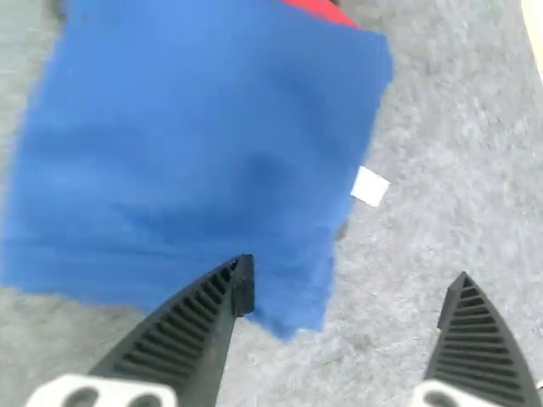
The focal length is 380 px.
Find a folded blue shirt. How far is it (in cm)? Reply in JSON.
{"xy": [194, 144], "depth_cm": 17.3}
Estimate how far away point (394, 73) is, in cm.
25.2
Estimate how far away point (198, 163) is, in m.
0.174
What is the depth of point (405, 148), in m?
0.261
